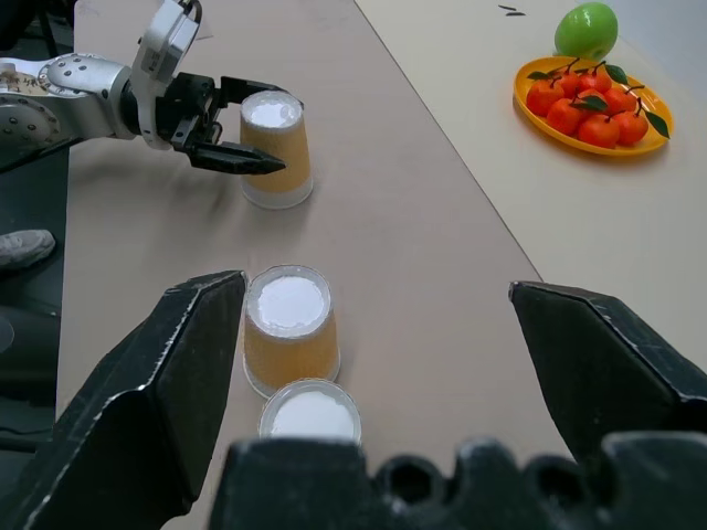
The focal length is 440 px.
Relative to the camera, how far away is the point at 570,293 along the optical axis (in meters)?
0.08

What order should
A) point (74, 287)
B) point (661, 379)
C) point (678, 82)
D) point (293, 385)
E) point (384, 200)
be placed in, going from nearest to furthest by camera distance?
point (661, 379), point (293, 385), point (74, 287), point (384, 200), point (678, 82)

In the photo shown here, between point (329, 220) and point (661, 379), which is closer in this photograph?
point (661, 379)

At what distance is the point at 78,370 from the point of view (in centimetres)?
30.9

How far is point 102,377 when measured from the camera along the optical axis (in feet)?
0.20

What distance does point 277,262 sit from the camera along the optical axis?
384 millimetres

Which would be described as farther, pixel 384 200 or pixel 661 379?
pixel 384 200

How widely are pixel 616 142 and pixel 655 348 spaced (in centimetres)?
54.3

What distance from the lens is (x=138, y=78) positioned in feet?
1.07

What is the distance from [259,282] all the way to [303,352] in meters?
0.05

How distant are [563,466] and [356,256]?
0.35 m

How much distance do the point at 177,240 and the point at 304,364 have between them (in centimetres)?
18.8

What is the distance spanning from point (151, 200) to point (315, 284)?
0.23m

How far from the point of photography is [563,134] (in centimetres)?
51.2

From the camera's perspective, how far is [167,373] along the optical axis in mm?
61

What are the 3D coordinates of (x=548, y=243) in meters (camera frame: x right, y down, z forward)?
(0.195, -0.019, 0.427)

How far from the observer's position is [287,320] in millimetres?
259

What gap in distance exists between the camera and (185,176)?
1.421ft

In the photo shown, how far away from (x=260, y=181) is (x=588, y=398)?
346 mm

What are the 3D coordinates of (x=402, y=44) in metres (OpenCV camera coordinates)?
(0.079, -0.321, 0.640)

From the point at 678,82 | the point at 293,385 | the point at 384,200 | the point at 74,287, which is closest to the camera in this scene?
the point at 293,385

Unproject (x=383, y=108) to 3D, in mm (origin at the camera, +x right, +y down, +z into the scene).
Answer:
(43, -189, 536)
